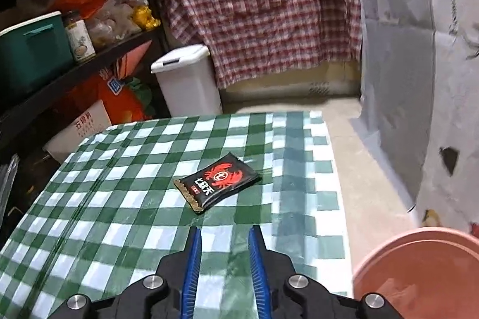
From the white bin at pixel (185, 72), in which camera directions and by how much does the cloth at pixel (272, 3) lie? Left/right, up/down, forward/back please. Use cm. right by 32.6, then up by 30.6, then back by 2.4
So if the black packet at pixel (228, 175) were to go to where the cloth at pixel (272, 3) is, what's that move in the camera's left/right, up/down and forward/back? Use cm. right by 18.7, then up by 66.2, then forward by 50.7
